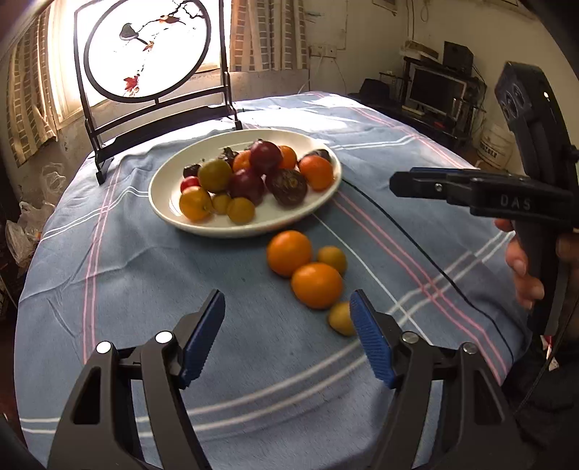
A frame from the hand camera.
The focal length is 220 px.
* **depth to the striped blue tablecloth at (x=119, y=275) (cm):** 19
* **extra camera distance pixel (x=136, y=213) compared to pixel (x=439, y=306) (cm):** 8
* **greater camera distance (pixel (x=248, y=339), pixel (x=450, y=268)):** pixel (x=450, y=268)
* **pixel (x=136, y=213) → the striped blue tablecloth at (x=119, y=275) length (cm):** 9
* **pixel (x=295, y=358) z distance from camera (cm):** 15
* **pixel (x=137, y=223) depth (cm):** 23
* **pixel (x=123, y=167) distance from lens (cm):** 36
